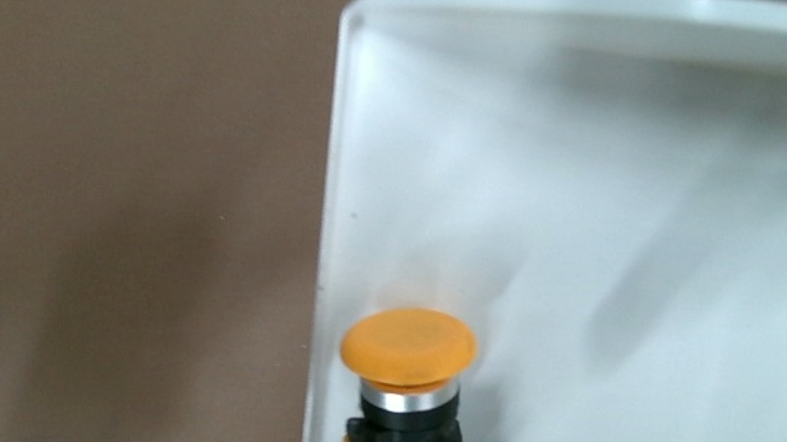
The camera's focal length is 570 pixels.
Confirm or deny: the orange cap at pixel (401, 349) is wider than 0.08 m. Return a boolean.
False
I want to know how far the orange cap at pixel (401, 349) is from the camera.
I'd estimate 162 mm.
